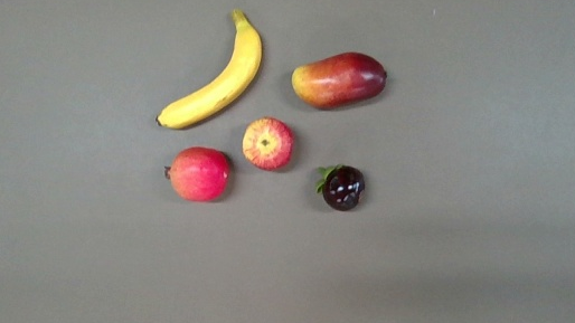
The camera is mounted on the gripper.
Considering the location of the apple at (269, 144), what displacement along the camera's left/right, up/down and forward/back would the banana at (218, 82) need to reach it? Give it in mm. Use signs: + is right and down and forward. Format: JSON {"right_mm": 69, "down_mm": 90, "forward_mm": -25}
If the gripper fingers can only open to 160 mm, is the apple too wide to fit between them? Format: JSON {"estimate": false}
